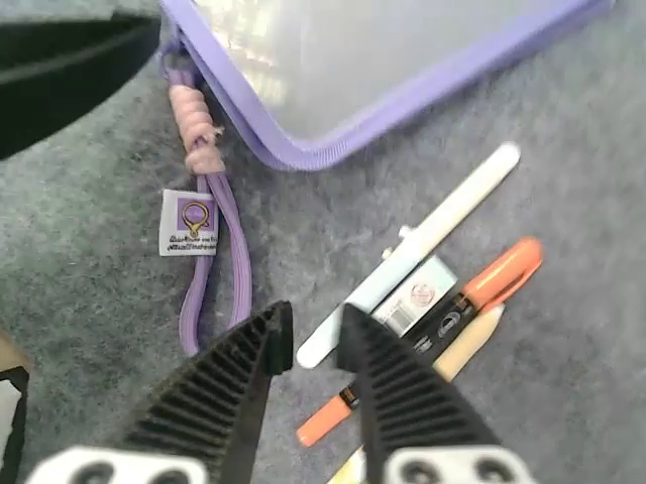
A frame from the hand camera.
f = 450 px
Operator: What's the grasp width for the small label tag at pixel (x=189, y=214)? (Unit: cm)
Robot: Around 2.6 centimetres
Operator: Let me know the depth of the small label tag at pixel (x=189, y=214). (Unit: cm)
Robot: Around 21.6 centimetres
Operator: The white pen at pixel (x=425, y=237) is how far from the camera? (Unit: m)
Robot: Around 0.211 metres
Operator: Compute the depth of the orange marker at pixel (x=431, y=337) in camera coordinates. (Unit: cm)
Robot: Around 20.4 centimetres
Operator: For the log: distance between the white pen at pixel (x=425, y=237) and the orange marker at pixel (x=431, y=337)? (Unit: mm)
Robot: Around 45 millimetres
